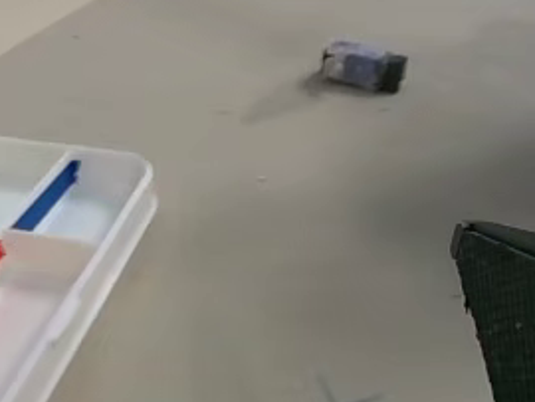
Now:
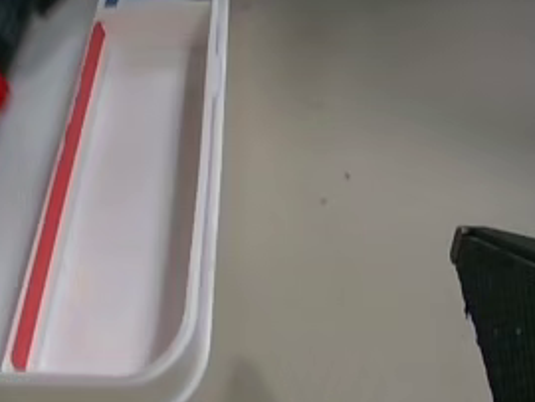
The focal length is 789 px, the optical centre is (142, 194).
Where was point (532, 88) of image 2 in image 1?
out of view
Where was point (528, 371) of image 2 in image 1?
on the gripper
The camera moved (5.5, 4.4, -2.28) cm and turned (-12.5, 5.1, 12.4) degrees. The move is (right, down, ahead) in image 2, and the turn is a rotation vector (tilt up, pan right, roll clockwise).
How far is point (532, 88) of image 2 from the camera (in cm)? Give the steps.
In image 1: out of view, so can't triangulate
Depth by eye ≈ 22.0 cm
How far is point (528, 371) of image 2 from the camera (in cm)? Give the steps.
In image 1: it moves with the camera, so can't triangulate
Depth by eye ≈ 8.5 cm
